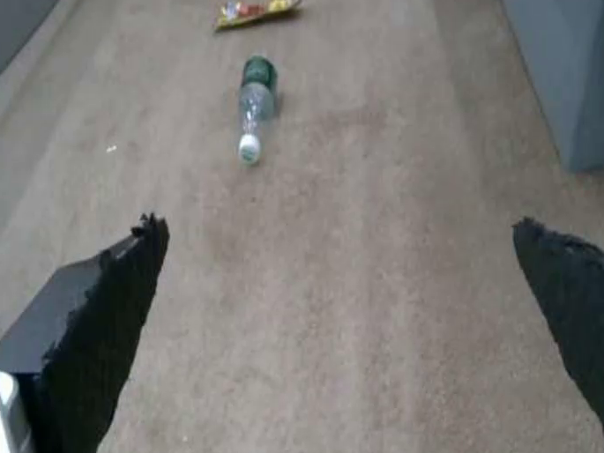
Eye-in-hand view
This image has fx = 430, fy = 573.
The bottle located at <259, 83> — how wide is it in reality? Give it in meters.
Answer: Something like 0.059 meters.
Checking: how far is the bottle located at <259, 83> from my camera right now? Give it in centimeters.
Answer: Roughly 69.7 centimeters from the viewpoint.
